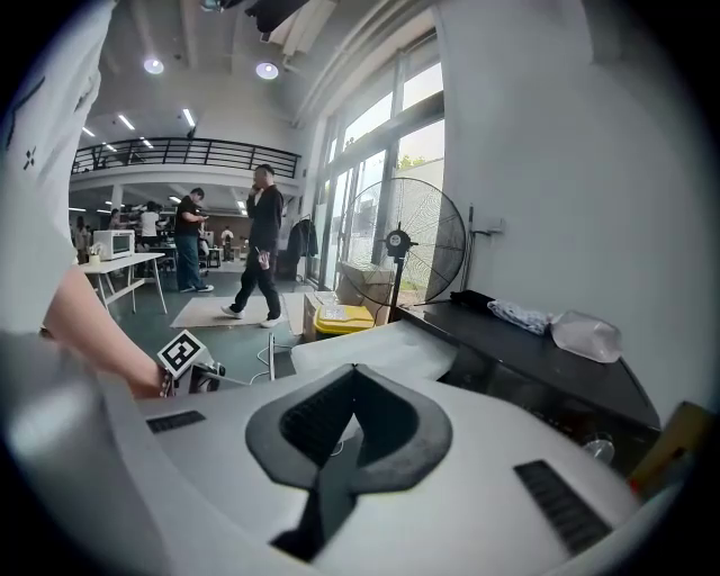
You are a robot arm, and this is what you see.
The estimated depth of the spot at (252, 365) from the camera is 1.26 m.
Measured from the camera, the spot at (231, 360) is 1.24 m away.
Measured from the camera, the spot at (241, 297) sits behind the spot at (452, 143) by 0.97 m.
The depth at the spot at (210, 219) is 4.58 m.
Measured in 3D, the distance from the spot at (347, 199) to the spot at (452, 143) is 2.16 m.
The distance between the lens and the spot at (347, 199) is 2.85 m.
